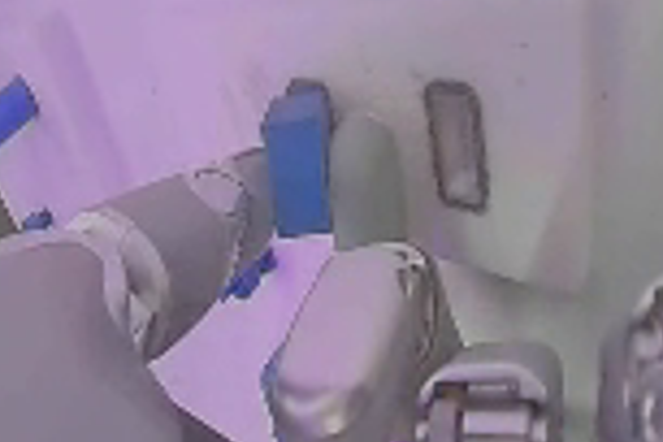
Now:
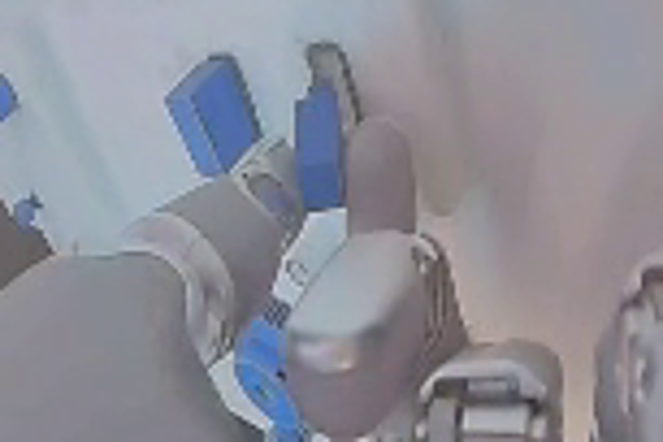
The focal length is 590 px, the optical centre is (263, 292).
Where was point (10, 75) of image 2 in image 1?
[31, 79]
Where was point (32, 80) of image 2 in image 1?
[56, 86]
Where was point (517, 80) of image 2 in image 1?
out of view
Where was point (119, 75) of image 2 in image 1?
[164, 91]
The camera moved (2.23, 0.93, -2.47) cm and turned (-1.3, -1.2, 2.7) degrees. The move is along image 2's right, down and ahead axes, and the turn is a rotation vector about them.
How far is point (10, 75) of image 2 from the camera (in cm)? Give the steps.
Match in image 1: (31, 79)
Lens distortion: too large to triangulate
Depth by eye ≈ 24.4 cm
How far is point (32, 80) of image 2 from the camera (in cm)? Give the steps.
Match in image 1: (56, 86)
Lens distortion: too large to triangulate
Depth by eye ≈ 23.4 cm
